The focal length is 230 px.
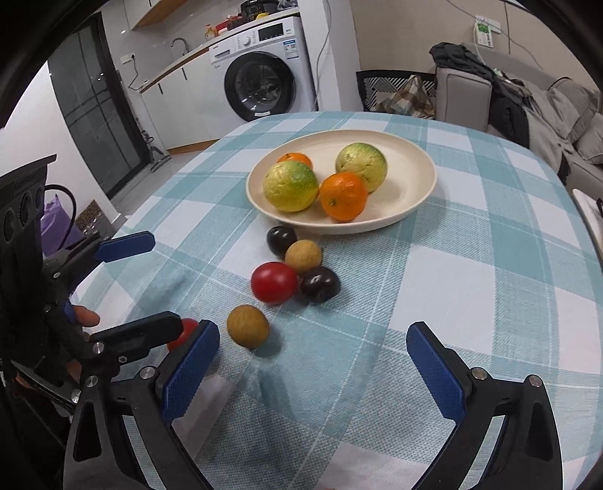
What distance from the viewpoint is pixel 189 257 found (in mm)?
227

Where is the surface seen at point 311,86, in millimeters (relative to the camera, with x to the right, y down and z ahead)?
(-1, -1012, 1070)

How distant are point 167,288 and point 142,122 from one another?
9.180ft

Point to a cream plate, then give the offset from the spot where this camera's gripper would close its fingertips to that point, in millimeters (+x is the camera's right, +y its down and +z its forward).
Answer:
(409,177), offset (112, -132, 109)

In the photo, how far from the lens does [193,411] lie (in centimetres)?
12.6

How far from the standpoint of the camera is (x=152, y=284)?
210 mm

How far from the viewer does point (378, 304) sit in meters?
0.16

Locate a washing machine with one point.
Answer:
[260, 83]

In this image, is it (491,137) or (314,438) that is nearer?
(314,438)

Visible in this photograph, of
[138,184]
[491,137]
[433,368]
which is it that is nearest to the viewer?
[433,368]

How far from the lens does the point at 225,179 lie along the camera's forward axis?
32.3cm

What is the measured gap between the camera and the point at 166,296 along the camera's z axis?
0.20 metres

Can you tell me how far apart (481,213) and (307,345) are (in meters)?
0.22

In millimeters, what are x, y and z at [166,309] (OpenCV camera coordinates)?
(-140, 47, 187)

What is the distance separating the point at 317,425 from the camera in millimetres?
115

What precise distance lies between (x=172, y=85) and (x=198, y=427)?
8.083ft

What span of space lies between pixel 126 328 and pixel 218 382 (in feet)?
0.26

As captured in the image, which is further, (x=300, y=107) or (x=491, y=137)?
(x=300, y=107)

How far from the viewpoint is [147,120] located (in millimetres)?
1765
